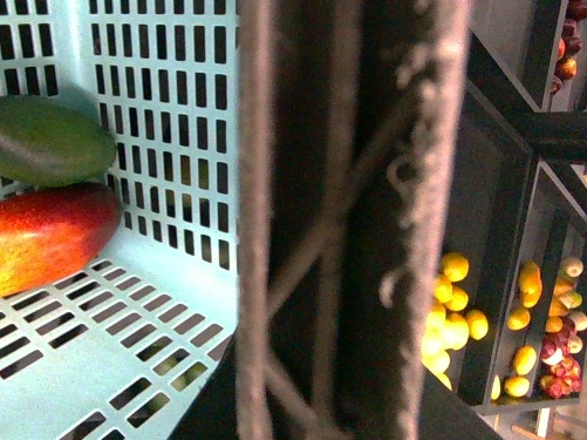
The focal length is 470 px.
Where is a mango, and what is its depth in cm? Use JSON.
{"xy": [25, 241], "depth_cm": 26.3}
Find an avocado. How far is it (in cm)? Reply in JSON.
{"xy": [41, 142], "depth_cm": 26.2}
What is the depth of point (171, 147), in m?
0.29
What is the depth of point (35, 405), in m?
0.23
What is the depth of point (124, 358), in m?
0.26
